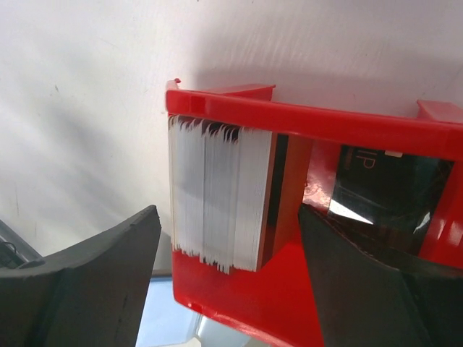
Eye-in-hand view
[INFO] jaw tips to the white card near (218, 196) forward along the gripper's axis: 0.7 centimeters
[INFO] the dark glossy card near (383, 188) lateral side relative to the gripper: right
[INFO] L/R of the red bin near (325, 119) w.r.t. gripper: right
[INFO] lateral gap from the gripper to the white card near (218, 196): left by 0.8 centimeters
